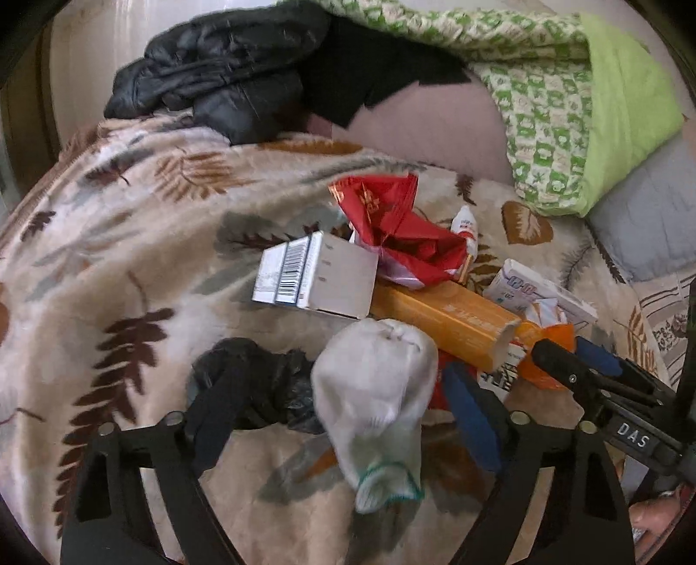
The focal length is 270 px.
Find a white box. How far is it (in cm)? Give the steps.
Pixel: (317, 271)
Opposite edges: (310, 309), (323, 232)
Size in the image = √((323 − 310)² + (309 − 232)²) = 78 px
Real size ≈ 3.4 cm
Depth = focal length × real size ÷ size in the image = 270 × 3.4 ÷ 78 = 11.8 cm
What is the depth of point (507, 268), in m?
0.18
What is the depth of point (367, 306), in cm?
12.6
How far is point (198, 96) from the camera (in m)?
0.28
